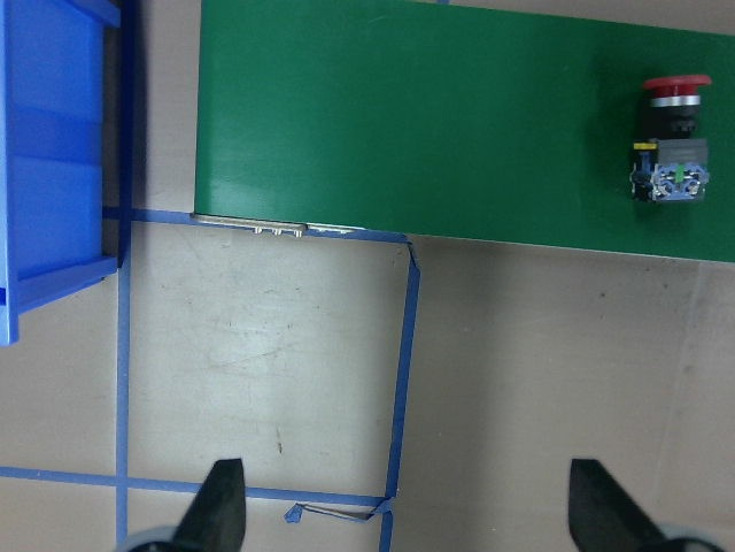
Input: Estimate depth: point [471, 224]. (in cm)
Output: 37.4 centimeters
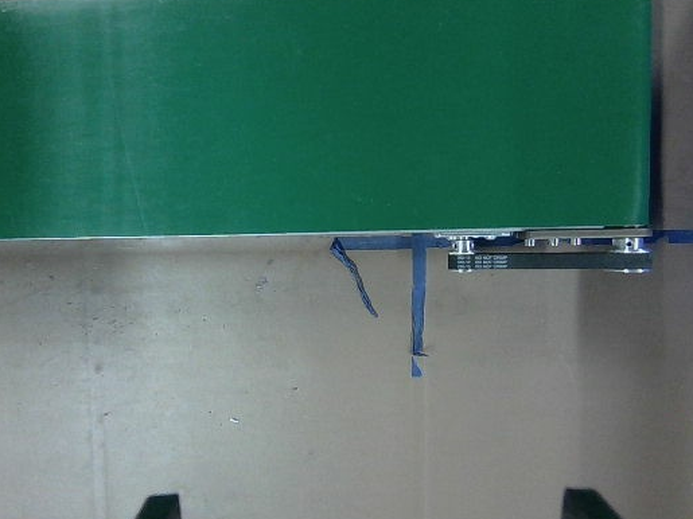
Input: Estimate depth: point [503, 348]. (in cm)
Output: 47.2 centimeters
